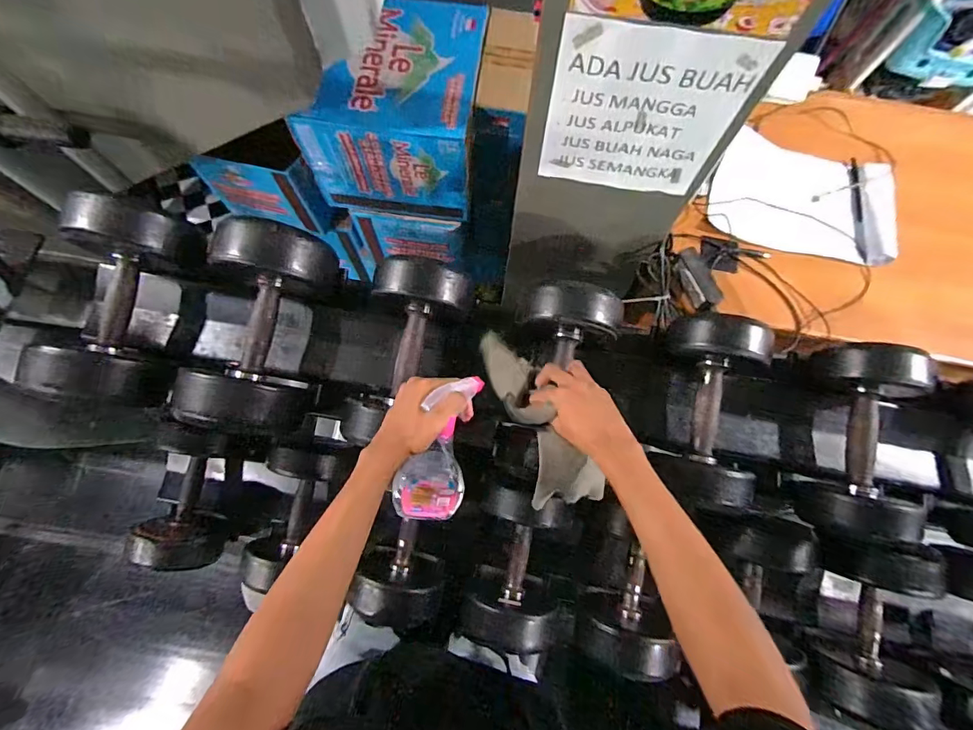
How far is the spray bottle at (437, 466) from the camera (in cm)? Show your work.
Opposite edges: (448, 382), (422, 520)
Actual size: about 16.8 cm
Size in pixels = sqrt((448 - 422)^2 + (520 - 382)^2) = 140 px
Focal length: about 450 px
Depth = focal length * actual size / size in pixels = 450 * 16.8 / 140 = 54.0 cm
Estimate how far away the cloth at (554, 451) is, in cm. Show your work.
Opposite edges: (487, 331), (546, 504)
Actual size: about 23.8 cm
Size in pixels = sqrt((546 - 487)^2 + (504 - 331)^2) = 183 px
Depth = focal length * actual size / size in pixels = 450 * 23.8 / 183 = 58.5 cm
